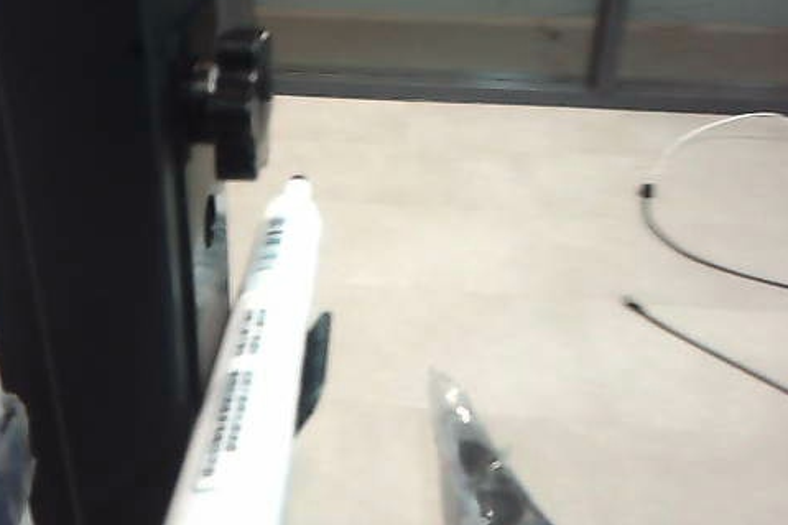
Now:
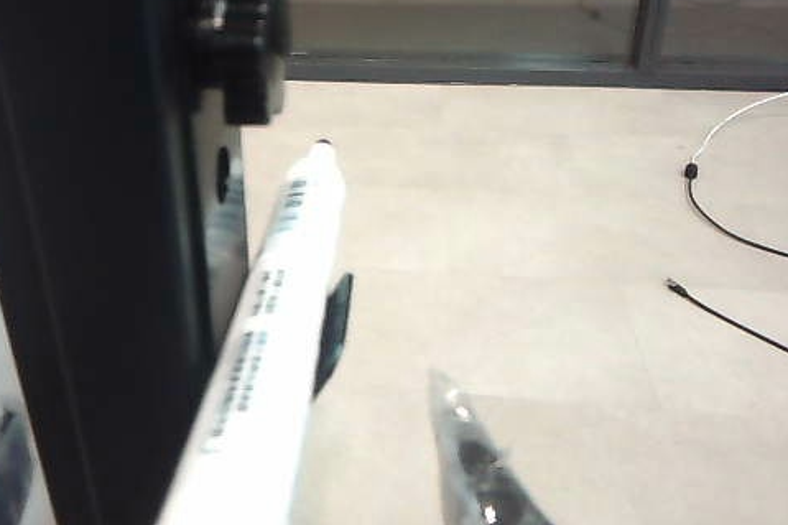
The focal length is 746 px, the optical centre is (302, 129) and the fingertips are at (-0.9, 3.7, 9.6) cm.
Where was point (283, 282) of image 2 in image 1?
[265, 321]
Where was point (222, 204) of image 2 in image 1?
[209, 247]
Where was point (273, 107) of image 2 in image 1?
[260, 162]
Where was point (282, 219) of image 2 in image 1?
[262, 258]
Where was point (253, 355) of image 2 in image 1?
[239, 395]
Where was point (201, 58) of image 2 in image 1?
[195, 117]
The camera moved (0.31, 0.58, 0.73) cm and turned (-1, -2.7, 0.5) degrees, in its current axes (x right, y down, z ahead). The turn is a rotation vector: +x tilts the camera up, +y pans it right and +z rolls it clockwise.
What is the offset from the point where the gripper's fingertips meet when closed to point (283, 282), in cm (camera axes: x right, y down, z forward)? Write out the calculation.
In image 1: (265, 321)
Lens distortion: small
With the camera's turn undone = (265, 321) rotated by (1, 2.7, -0.5) degrees = (302, 307)
Disparity in y = 307 - 282 = 25 px
Pixels from centre = 307 - 129 = 178 px
Depth = (focal length × move down - pixels from centre × move ahead) / disparity = (746 × 0.58 - 178 × 0.73) / 25 = (432.68 - 129.94) / 25 = 302.74 / 25 = 12.1 cm
Right of the camera = (x - centre x) × depth / focal length = (283 - 302) × 12.1 / 746 = -0.3 cm
Down from the camera = (y - centre y) × depth / focal length = (282 - 129) × 12.1 / 746 = 2.5 cm
Offset = (right, down, depth) - fingertips = (-0.3, 2.5, 12.1) - (-0.9, 3.7, 9.6) = (0.6, -1.2, 2.5) cm
Would the fingertips close on that exact spot? no
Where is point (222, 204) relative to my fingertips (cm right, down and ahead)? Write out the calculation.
In image 1: (209, 247)
Lens distortion: small
With the camera's turn undone = (209, 247) rotated by (1, 2.7, -0.5) degrees = (246, 234)
Disparity in y = 234 - 204 = 30 px
Pixels from centre = 234 - 129 = 105 px
Depth = (focal length × move down - pixels from centre × move ahead) / disparity = (746 × 0.58 - 105 × 0.73) / 30 = (432.68 - 76.65) / 30 = 356.03 / 30 = 11.9 cm
Right of the camera = (x - centre x) × depth / focal length = (222 - 302) × 11.9 / 746 = -1.3 cm
Down from the camera = (y - centre y) × depth / focal length = (204 - 129) × 11.9 / 746 = 1.2 cm
Offset = (right, down, depth) - fingertips = (-1.3, 1.2, 11.9) - (-0.9, 3.7, 9.6) = (-0.4, -2.5, 2.3) cm
Would the fingertips close on that exact spot? no
